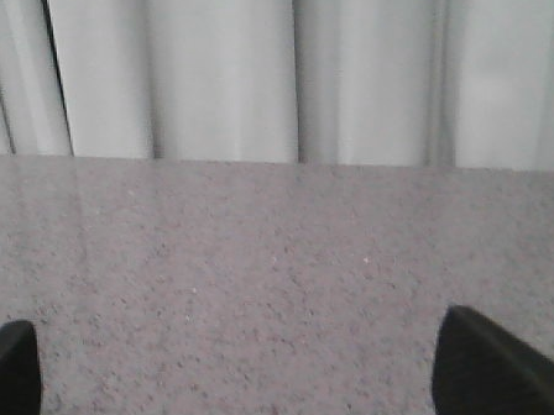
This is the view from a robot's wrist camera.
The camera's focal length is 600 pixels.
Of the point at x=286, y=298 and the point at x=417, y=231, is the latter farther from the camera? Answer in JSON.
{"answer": true}
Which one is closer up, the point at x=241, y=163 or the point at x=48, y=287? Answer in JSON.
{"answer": "point at x=48, y=287"}
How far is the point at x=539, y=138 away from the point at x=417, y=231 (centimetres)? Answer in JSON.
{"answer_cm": 20.2}
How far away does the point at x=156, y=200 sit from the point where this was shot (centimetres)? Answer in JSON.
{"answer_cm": 58.8}
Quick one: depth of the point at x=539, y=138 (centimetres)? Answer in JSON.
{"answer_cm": 64.1}
